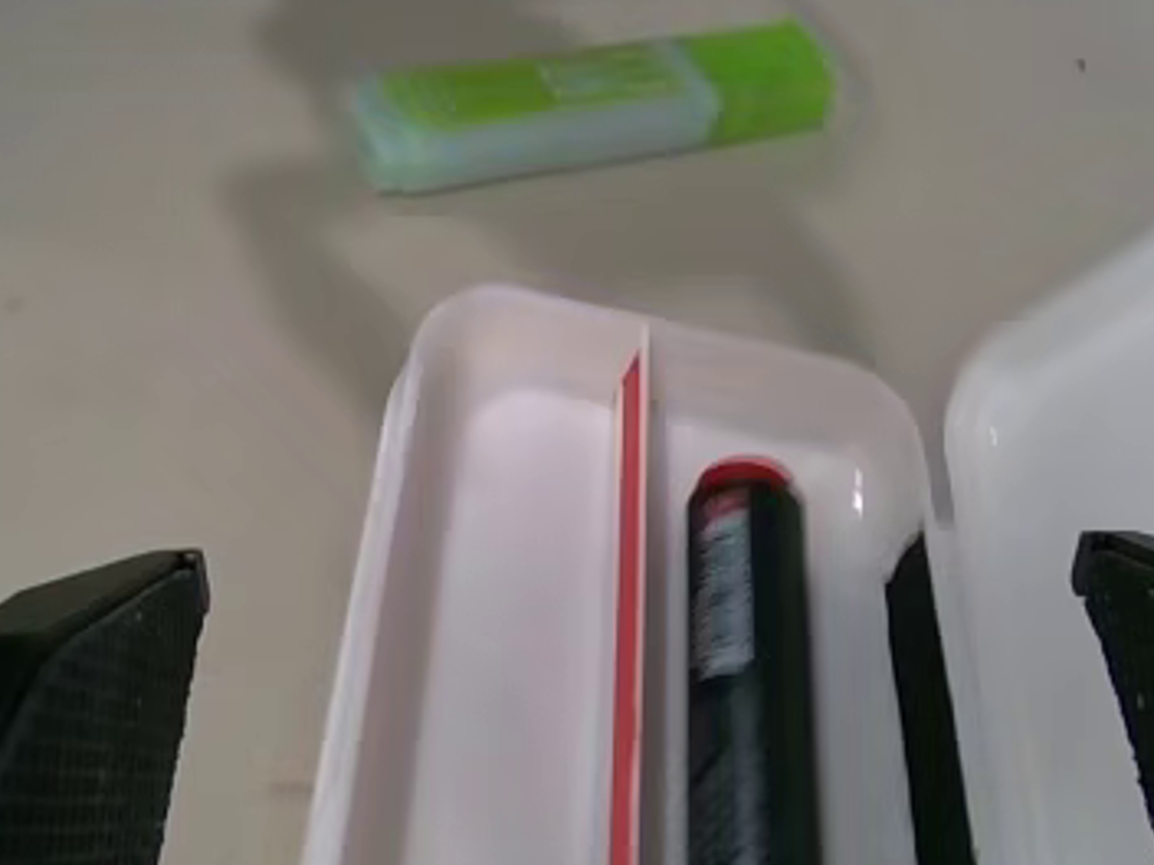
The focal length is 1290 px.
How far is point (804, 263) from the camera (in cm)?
26.7
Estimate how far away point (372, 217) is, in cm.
24.6
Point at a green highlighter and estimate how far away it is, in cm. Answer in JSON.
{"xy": [447, 126], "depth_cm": 25.3}
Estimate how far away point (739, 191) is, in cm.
27.7
